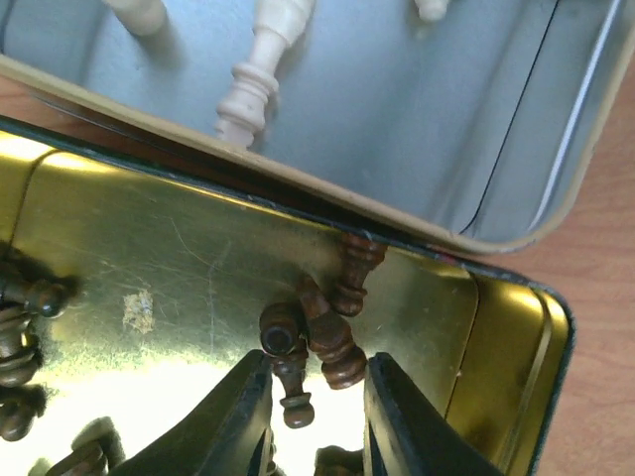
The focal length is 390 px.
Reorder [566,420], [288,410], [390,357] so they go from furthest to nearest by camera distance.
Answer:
[566,420], [288,410], [390,357]

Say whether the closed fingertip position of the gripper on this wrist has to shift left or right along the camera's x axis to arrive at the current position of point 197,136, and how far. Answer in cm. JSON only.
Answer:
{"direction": "left", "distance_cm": 2.9}

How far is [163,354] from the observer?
0.141 metres

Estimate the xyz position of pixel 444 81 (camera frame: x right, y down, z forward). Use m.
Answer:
(0.048, -0.057, 0.144)

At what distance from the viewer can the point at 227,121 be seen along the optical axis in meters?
0.126

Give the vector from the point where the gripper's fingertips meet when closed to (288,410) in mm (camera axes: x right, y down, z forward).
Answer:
(-11, 26, 35)

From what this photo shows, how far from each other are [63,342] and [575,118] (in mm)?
179

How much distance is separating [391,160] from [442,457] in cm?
10.9

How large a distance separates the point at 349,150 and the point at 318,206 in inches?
2.08

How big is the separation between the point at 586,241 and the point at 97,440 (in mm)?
198

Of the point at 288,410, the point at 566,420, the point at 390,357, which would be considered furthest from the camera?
the point at 566,420

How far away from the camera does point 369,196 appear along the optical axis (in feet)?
0.471

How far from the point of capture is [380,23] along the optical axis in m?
0.143

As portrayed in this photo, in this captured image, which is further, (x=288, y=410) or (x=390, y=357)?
(x=288, y=410)

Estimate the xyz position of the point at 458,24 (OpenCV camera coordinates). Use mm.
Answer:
(53, -79, 142)

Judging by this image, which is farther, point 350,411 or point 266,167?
point 350,411

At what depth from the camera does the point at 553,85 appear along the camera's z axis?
0.128 metres

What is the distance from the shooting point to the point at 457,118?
0.473 ft

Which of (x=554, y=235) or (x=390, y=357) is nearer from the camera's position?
(x=390, y=357)

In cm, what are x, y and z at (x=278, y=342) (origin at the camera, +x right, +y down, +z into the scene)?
(-1.2, 3.4, 12.4)

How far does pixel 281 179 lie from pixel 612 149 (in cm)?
13.5

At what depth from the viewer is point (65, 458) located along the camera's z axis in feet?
0.435

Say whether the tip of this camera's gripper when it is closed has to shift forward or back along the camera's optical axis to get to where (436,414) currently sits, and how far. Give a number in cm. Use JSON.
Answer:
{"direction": "back", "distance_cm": 3.2}

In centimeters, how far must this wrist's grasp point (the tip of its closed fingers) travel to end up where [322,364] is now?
3.5

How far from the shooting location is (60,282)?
5.43 inches

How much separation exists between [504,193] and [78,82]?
15.3cm

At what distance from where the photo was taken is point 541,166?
0.363 feet
